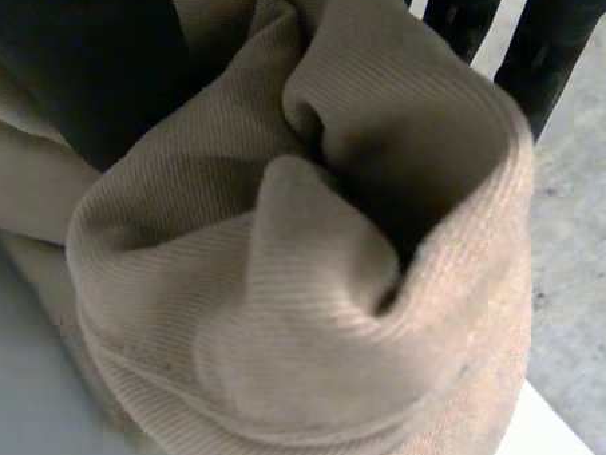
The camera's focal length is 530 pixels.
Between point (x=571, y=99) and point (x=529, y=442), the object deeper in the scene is point (x=571, y=99).
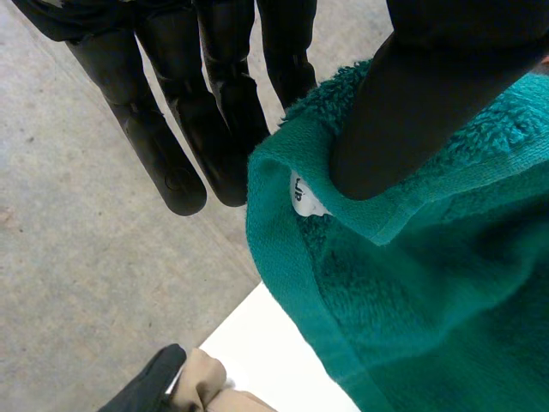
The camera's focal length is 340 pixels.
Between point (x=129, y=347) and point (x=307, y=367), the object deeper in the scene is point (x=129, y=347).
